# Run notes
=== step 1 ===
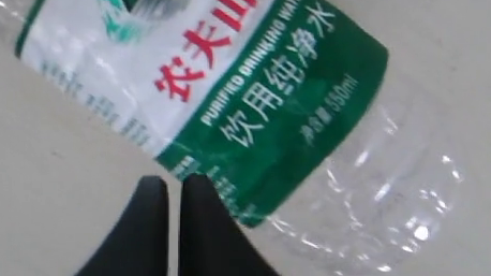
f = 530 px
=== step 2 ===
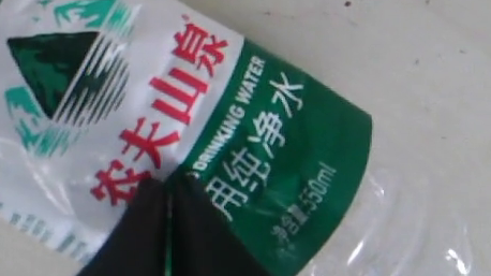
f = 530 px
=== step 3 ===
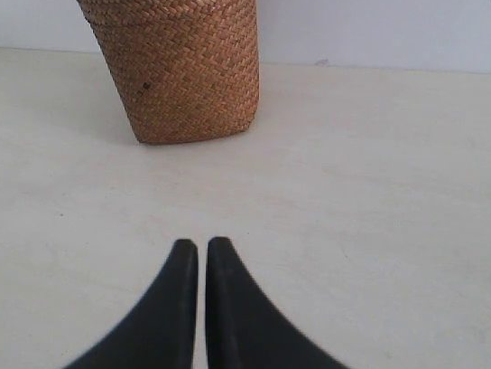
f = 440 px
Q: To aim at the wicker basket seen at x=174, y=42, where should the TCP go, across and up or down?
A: I'd say 28 mm left and 11 mm up.
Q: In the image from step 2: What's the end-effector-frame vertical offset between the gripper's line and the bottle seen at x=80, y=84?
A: Just 29 mm up.
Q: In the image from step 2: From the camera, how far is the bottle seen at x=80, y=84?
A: That's 118 mm.
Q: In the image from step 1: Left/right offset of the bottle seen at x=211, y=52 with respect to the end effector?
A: Just about 11 mm right.
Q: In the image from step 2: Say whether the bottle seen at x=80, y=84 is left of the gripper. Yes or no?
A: yes
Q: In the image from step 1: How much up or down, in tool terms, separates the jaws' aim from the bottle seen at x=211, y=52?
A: Nudge it 25 mm up.
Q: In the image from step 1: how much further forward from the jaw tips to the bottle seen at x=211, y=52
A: Close to 42 mm.
